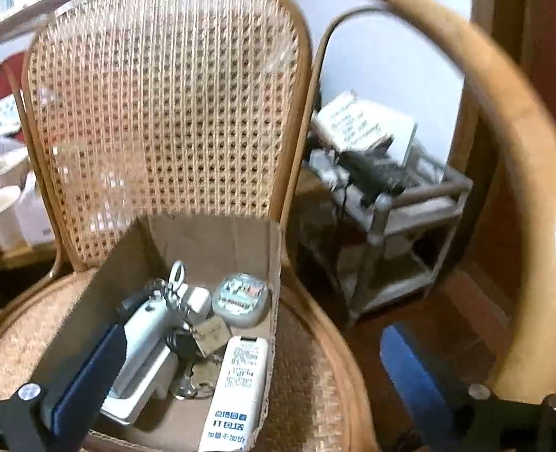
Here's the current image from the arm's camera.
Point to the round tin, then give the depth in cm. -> (242,297), 33.5 centimeters
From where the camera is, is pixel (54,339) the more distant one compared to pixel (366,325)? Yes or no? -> No.
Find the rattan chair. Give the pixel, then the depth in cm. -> (162,97), 34.6 centimeters
